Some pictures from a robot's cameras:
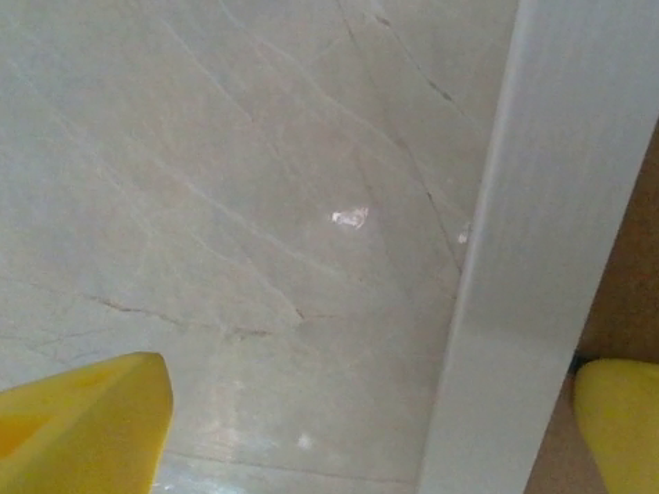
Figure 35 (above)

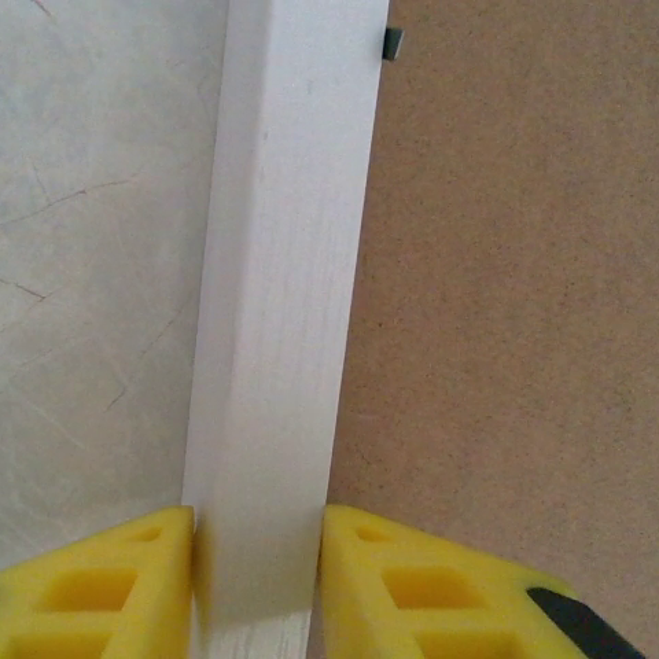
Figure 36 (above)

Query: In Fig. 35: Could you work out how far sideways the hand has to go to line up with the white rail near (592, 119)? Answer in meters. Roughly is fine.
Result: 0.03 meters right.
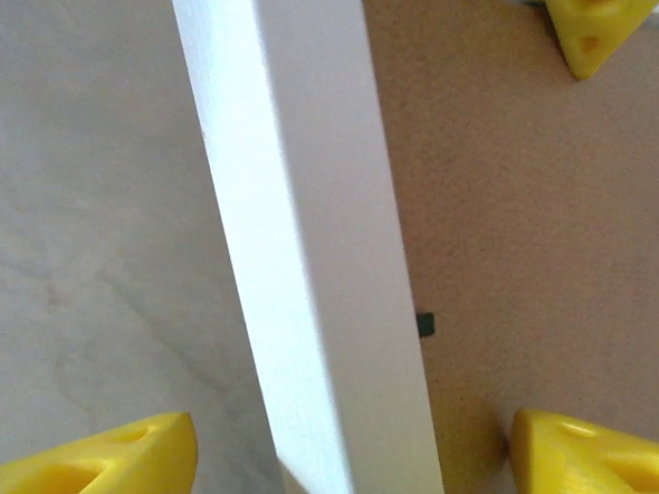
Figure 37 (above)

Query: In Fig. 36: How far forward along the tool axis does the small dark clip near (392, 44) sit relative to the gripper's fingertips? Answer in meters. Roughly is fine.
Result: 0.02 meters.
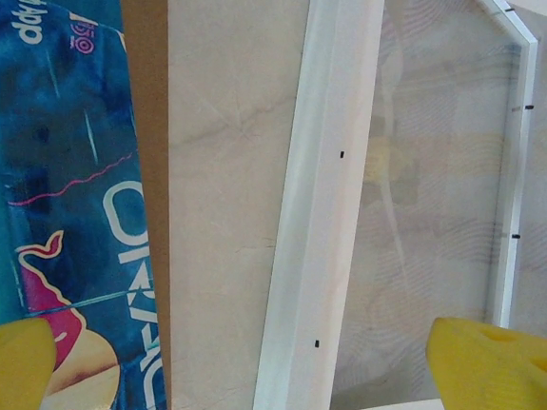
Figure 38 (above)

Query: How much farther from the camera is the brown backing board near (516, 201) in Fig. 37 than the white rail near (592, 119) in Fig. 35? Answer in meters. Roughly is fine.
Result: 0.03 meters.
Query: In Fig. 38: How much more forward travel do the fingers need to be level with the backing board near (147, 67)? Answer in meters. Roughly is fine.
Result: 0.11 meters.
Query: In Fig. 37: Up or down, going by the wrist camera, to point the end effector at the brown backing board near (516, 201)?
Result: Up.
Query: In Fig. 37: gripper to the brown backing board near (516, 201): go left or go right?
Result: Right.
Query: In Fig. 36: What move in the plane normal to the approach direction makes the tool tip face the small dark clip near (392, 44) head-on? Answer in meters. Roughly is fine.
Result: 0.02 meters right / 0.08 meters up.
